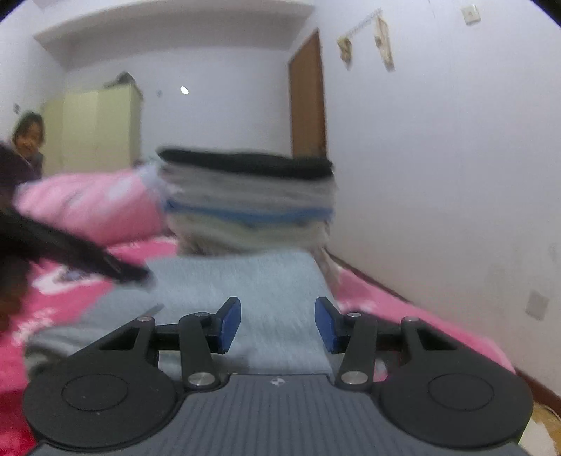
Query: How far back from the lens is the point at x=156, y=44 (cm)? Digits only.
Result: 202
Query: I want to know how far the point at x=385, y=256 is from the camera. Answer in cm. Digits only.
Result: 143
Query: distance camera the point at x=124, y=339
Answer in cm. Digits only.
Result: 7
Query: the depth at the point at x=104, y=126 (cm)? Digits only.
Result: 181
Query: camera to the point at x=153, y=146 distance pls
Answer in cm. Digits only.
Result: 233
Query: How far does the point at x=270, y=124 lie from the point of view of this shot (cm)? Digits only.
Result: 262
